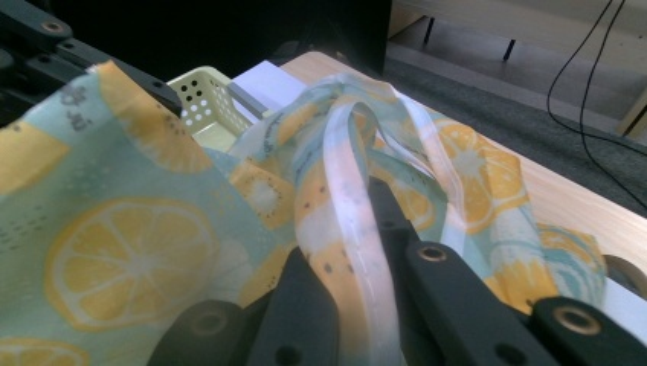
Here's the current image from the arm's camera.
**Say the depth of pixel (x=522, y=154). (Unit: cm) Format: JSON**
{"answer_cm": 122.5}

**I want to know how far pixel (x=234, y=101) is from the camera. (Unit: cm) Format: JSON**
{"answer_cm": 41.4}

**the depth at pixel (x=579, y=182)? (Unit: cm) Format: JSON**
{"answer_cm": 112.5}

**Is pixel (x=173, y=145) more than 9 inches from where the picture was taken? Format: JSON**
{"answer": false}

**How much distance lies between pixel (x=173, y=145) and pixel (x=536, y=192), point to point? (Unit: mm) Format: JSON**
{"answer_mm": 397}

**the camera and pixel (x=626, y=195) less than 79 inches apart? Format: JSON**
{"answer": true}

